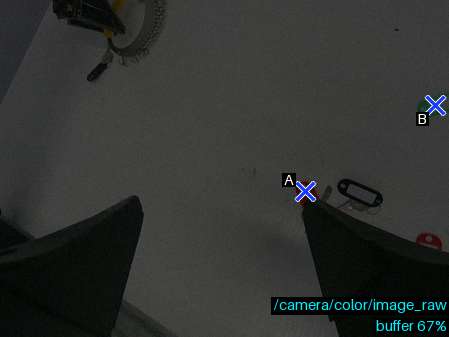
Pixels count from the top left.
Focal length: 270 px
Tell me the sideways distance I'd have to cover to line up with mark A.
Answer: right by 9.9 cm
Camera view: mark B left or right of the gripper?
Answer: right
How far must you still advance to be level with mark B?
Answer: 17.1 cm
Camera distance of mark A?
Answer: 33.3 cm
